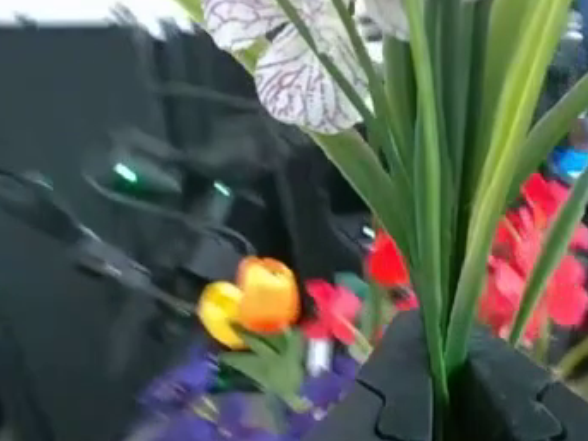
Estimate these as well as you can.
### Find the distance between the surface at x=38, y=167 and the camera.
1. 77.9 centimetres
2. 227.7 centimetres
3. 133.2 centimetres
2

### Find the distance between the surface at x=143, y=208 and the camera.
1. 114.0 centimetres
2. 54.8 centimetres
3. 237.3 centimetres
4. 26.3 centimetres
2

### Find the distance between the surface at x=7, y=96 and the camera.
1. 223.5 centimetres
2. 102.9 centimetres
1

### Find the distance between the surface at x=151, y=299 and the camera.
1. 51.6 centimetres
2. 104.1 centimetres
1

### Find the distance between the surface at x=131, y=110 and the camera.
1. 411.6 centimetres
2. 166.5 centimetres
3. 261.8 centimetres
3

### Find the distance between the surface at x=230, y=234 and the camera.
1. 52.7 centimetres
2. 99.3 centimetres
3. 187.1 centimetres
1

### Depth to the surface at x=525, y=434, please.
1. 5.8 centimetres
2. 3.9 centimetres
1

